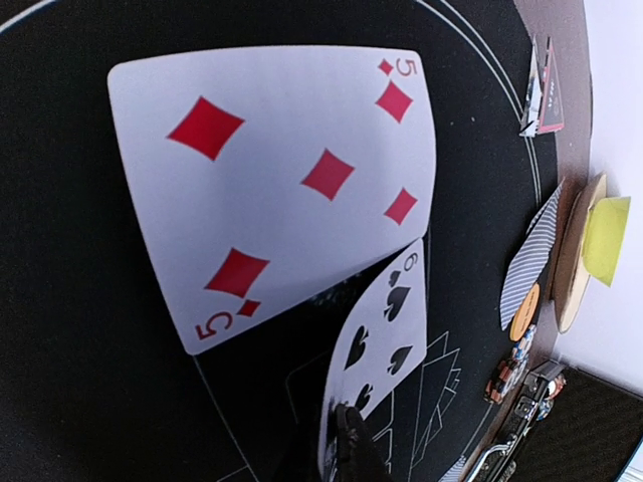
How far is the point at (175, 247) from where the picture was taken? 62 millimeters or so.
nearer the camera? the point at (474, 199) or the point at (404, 266) The nearer one is the point at (404, 266).
Check whether the point at (265, 453) lies at a greater depth than the point at (479, 126). no
How far is the point at (332, 397) from where the picture was taken? Estimated at 89 millimeters.
What's the distance to the point at (435, 58) from the camera position? Close to 98 millimeters.
Distance of the point at (404, 266) relative to the point at (479, 126)? 68 millimeters or so.
How far apart are the point at (265, 453) and the point at (175, 247) in real space, point to point? My estimate is 75 millimeters.
Estimate, in the real 3D scene, the distance from the point at (332, 397) to the point at (435, 58). 110 millimeters
